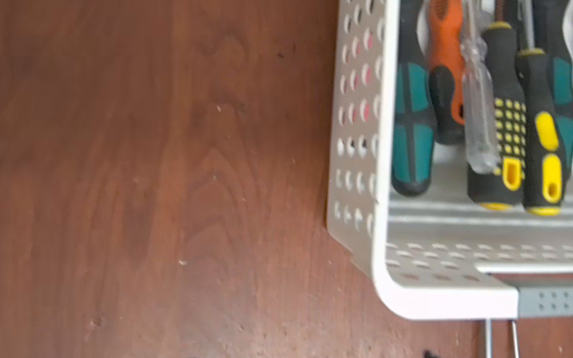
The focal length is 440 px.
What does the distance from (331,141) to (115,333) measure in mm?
137

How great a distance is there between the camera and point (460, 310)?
17.0 cm

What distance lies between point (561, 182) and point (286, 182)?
146 mm

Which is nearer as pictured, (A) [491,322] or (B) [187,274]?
(B) [187,274]

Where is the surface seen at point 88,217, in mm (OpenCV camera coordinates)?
(-93, 15, 220)

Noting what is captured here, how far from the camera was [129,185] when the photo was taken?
0.222 m

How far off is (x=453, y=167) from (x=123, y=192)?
183 mm

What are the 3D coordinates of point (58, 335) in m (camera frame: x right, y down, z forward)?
(-0.105, 0.066, 0.221)

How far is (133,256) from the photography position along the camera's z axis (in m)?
0.225

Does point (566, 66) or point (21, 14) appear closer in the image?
point (21, 14)

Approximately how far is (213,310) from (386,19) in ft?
0.520

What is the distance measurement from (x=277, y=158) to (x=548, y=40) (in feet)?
0.555

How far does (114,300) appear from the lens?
8.86 inches

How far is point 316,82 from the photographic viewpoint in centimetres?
23.9

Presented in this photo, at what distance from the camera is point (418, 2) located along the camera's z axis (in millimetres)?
226

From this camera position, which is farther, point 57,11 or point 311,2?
point 311,2

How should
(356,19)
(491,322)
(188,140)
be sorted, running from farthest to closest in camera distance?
(491,322) → (188,140) → (356,19)

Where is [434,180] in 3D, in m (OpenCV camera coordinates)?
(0.088, 0.000, 0.256)

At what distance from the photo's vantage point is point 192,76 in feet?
0.738

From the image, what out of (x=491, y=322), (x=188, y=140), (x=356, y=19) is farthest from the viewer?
(x=491, y=322)

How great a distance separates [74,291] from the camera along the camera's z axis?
0.221m

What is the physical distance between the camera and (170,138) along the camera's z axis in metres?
0.225

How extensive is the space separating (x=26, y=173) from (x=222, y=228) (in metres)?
0.094
